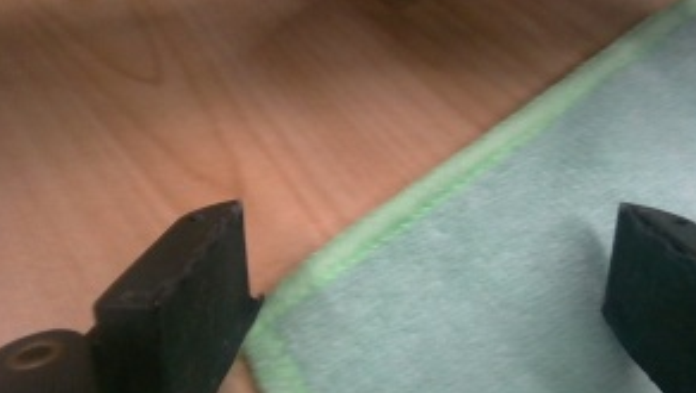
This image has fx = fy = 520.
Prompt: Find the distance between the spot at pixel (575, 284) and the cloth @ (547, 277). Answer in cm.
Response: About 0.6 cm, straight-line.

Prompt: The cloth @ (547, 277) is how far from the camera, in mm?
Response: The camera is 106 mm from the cloth @ (547, 277).

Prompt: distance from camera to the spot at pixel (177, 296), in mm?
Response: Its depth is about 66 mm.

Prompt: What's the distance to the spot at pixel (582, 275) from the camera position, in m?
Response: I'd estimate 0.106 m.

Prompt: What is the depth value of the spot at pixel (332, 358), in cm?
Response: Somewhere near 10.0 cm.

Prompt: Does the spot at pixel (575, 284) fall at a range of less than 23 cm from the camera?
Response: yes

